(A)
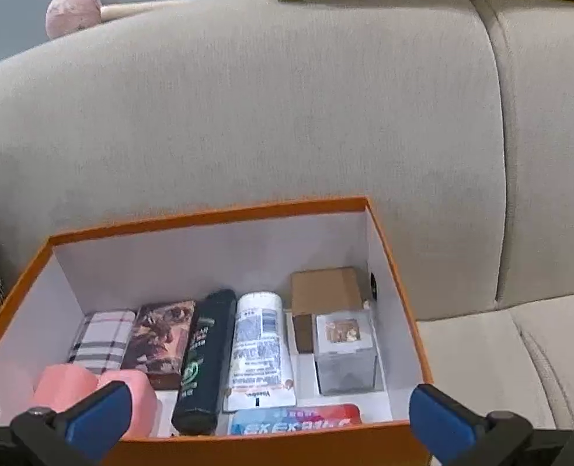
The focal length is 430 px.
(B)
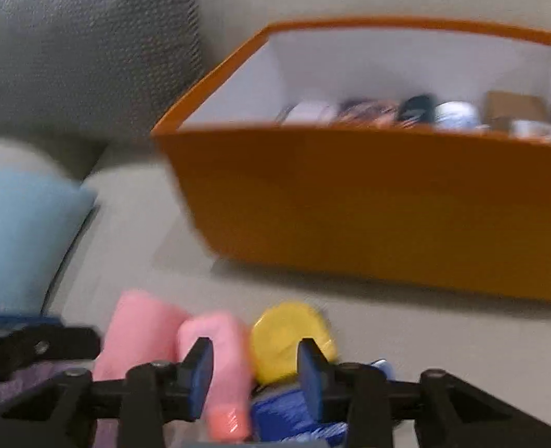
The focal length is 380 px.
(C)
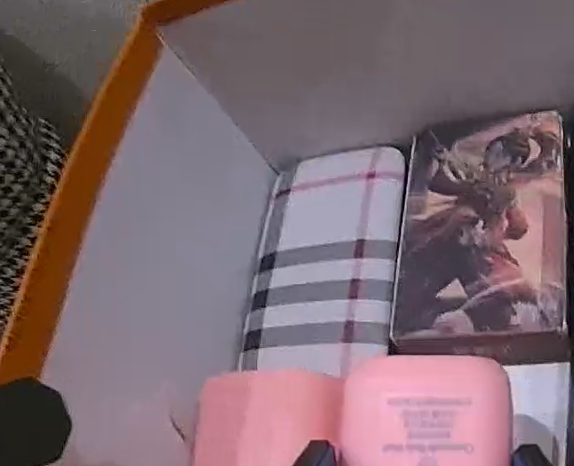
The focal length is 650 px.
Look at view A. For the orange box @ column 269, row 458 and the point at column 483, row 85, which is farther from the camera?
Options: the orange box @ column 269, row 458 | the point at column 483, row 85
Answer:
the point at column 483, row 85
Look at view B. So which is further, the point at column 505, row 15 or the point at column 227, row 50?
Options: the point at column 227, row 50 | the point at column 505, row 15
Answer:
the point at column 227, row 50
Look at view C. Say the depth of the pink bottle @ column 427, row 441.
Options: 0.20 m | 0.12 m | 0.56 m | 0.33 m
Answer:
0.12 m
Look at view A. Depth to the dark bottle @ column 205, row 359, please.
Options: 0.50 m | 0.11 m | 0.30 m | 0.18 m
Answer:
0.30 m
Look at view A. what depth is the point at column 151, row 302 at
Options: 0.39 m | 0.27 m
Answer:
0.39 m
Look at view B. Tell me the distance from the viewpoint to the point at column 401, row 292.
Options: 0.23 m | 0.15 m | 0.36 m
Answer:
0.23 m
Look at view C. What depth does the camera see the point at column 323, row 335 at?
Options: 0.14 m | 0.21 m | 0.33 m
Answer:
0.21 m
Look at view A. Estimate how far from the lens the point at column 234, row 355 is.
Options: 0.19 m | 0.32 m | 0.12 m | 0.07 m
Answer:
0.32 m
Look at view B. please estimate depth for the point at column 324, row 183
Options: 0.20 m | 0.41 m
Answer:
0.20 m
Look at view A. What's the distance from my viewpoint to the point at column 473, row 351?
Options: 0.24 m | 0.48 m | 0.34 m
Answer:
0.34 m
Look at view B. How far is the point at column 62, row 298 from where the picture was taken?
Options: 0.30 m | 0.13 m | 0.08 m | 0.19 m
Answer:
0.30 m
